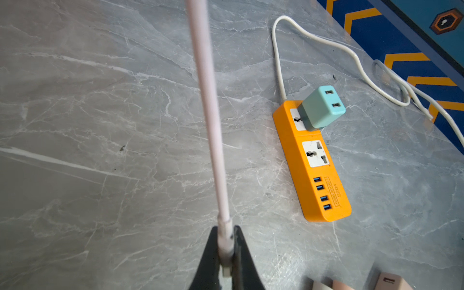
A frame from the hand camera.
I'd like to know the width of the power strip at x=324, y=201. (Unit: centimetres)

Just about 5.7 cm.

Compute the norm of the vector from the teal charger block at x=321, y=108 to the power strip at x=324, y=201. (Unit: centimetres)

Estimated: 10.8 cm.

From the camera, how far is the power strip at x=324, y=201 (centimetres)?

The camera is 19.7 cm from the power strip at x=324, y=201.

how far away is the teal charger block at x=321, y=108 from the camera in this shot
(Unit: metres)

Its depth is about 0.202 m.

